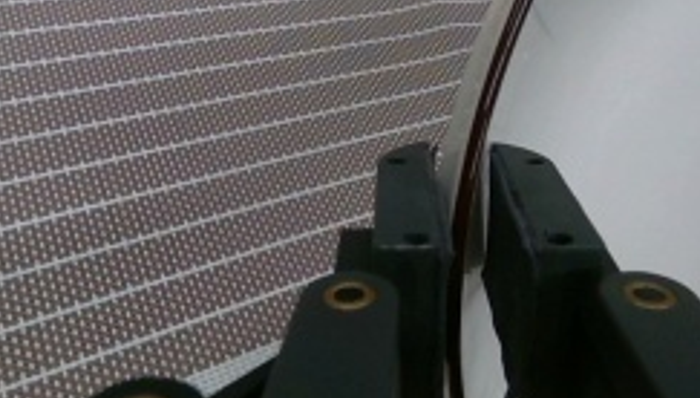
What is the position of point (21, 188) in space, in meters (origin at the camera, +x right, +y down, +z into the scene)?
(-0.083, -0.003, 0.169)

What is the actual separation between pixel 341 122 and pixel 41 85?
0.087 metres

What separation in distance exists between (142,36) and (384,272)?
0.156m

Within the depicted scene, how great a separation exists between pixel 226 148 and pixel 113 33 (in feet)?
0.178

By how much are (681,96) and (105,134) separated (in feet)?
0.508

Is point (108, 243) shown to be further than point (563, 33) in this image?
Yes

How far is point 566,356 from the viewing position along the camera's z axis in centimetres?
7.6

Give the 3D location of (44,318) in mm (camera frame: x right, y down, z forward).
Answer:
(-70, 27, 154)

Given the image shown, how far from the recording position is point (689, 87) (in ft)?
0.483

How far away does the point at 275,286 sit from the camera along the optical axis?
6.70 inches

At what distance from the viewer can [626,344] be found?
6.1 cm

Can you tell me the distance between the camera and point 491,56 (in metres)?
0.084

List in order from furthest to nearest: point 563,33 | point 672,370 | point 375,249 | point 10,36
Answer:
point 10,36, point 563,33, point 375,249, point 672,370

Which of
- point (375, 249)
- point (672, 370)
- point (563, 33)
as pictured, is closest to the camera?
point (672, 370)

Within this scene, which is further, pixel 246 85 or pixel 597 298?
pixel 246 85

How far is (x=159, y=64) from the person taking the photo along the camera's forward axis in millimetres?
199

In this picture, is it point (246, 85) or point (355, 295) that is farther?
point (246, 85)

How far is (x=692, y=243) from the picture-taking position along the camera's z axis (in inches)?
6.53

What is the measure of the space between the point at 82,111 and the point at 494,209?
0.137m

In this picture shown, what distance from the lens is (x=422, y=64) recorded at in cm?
22.6

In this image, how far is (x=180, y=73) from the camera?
199 mm

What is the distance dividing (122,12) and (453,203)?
0.517ft

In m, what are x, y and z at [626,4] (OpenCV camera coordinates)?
(0.057, -0.040, 0.122)
